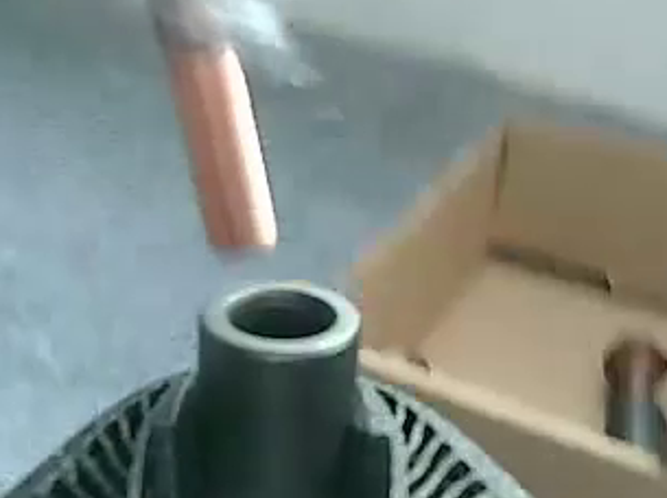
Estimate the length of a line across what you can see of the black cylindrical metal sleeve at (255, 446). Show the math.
True size ≈ 1.6 cm
Edges: (198, 445), (340, 449)
Apparent size = √((340 − 198)² + (449 − 445)²) = 142 px
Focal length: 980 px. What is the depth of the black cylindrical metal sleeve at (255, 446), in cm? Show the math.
Depth = focal length × true size / apparent size = 980 × 1.6 / 142 = 11.0 cm
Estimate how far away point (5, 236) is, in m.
0.410
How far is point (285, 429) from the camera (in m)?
0.106
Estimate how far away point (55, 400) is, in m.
0.324
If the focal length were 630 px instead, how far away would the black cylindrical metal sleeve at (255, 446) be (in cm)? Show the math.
Depth = focal length × true size / apparent size = 630 × 1.6 / 142 = 7.1 cm
